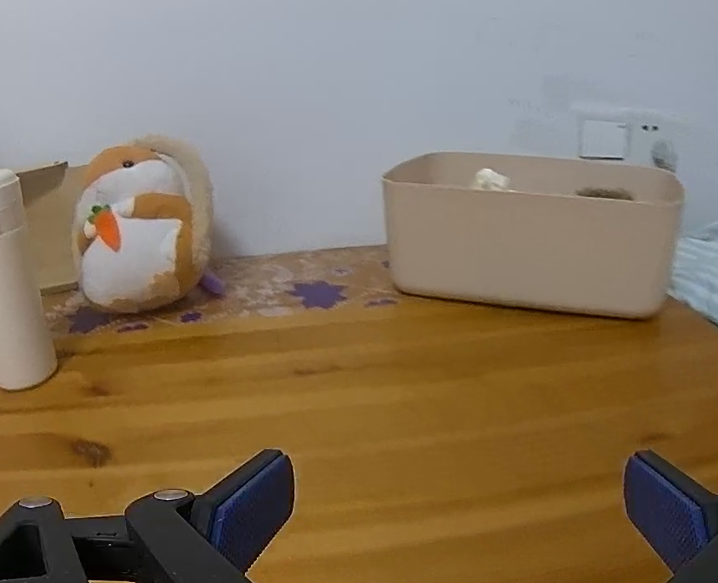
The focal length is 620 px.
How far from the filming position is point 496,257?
1.840 feet

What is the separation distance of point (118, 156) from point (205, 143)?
6.15 inches

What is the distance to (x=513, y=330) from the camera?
1.789 feet

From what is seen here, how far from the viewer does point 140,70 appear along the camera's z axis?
2.245ft

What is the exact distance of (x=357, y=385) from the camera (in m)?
0.471

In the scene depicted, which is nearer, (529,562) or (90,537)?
(90,537)

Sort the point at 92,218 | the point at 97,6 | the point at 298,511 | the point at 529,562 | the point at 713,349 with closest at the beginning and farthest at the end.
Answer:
the point at 529,562 < the point at 298,511 < the point at 713,349 < the point at 92,218 < the point at 97,6

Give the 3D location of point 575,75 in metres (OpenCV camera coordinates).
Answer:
(0.277, -0.289, 0.749)

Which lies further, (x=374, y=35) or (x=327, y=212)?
(x=327, y=212)

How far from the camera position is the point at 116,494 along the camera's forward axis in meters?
0.355

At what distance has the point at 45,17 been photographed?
640mm

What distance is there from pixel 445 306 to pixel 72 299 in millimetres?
427

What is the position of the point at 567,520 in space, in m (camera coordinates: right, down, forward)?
(0.112, 0.126, 0.311)

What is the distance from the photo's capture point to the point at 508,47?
728 mm

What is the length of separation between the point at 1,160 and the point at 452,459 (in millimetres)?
670

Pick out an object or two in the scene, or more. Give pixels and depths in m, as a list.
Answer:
- white bottle [4,283]: 0.448 m
- beige container [529,250]: 0.544 m

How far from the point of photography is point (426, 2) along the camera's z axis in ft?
2.291

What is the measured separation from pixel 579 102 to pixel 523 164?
5.84 inches
